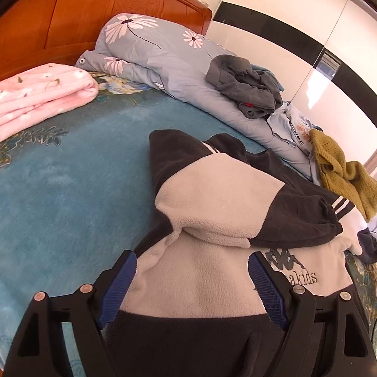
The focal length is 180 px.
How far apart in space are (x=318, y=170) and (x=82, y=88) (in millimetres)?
625

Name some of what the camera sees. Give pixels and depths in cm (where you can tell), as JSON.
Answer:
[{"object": "folded pink blanket", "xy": [34, 98]}, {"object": "mustard sweater", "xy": [344, 176]}, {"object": "grey flowered duvet", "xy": [164, 58], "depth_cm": 45.5}, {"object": "grey garment", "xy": [245, 83], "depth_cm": 49.2}, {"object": "blue bedspread", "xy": [51, 203], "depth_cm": 15.6}, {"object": "light blue shirt", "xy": [291, 121], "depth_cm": 47.3}]

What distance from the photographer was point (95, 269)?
0.133m

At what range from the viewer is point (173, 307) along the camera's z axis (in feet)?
0.402

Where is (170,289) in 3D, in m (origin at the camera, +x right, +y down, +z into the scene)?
(-0.016, 0.086, 0.135)

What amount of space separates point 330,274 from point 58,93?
605 millimetres

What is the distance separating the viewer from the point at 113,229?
16.8 cm

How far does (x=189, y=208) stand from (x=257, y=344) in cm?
15.0

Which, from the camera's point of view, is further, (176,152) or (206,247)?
(176,152)

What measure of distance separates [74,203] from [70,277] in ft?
0.271

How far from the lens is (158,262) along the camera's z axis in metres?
0.147

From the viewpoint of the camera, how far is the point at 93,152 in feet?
0.769

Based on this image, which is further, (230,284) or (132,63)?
(132,63)

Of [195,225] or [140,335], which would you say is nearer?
[140,335]

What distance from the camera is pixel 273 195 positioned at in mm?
254

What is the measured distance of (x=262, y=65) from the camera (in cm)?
126.6

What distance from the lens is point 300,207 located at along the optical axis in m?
0.263

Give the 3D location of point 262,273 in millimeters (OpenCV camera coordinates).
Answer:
(41, 47, 85)
